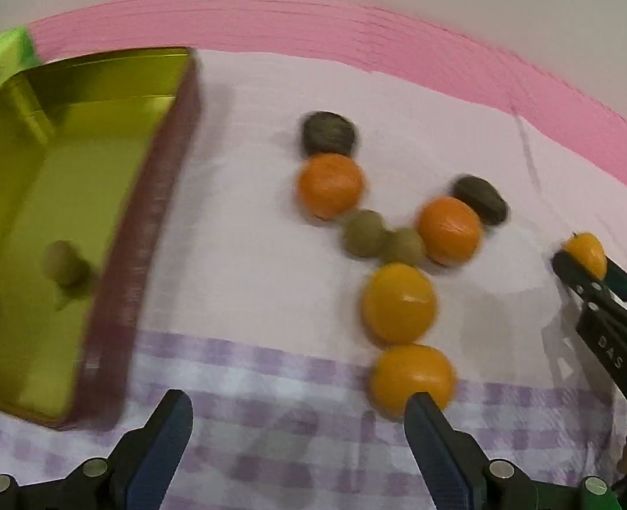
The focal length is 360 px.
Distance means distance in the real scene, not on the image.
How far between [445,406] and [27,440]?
0.225m

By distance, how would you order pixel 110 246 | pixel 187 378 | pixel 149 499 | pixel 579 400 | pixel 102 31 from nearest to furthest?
pixel 149 499
pixel 110 246
pixel 187 378
pixel 579 400
pixel 102 31

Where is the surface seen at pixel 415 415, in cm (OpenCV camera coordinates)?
(3.2, 4.9, 9.9)

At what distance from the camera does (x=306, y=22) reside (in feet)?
1.028

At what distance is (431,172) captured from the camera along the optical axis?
9.56 inches

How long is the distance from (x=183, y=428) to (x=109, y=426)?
0.081 metres

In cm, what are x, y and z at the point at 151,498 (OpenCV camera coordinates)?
(-3.9, 5.7, 6.5)

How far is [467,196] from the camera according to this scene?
0.672 feet

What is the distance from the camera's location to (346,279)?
0.646ft

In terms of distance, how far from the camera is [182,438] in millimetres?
91

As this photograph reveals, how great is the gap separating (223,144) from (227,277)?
98 millimetres

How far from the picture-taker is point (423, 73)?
300 mm

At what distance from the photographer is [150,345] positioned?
0.166 m

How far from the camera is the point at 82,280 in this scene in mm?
176

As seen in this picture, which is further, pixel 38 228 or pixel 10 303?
pixel 38 228

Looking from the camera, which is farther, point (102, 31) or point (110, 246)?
point (102, 31)

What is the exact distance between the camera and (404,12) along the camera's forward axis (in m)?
0.346

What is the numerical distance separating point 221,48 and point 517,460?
389 millimetres

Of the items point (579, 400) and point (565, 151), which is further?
point (565, 151)

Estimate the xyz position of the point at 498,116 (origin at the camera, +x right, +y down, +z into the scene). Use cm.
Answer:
(17.5, -13.6, 29.0)

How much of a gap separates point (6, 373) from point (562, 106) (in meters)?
0.574

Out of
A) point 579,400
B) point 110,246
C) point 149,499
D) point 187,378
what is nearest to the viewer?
point 149,499

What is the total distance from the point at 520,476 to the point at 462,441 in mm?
20
